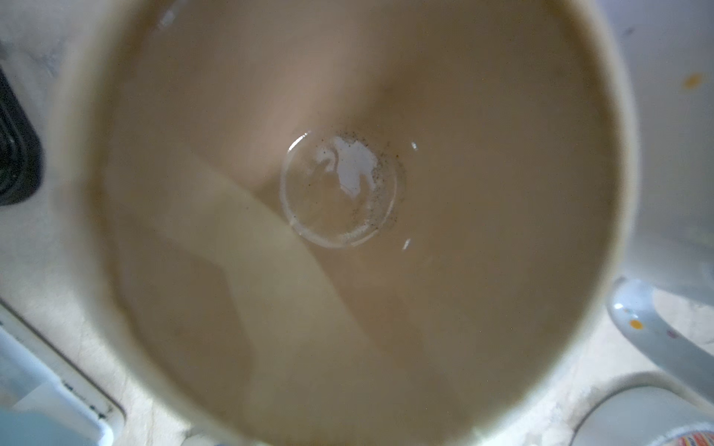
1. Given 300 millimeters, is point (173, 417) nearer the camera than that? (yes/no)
yes
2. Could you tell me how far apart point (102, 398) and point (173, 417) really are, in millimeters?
Somewhere around 36 millimeters.
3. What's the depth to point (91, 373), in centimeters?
The depth is 13 centimeters.
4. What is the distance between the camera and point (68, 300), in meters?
Approximately 0.12 meters.
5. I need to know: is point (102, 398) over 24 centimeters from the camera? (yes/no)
no
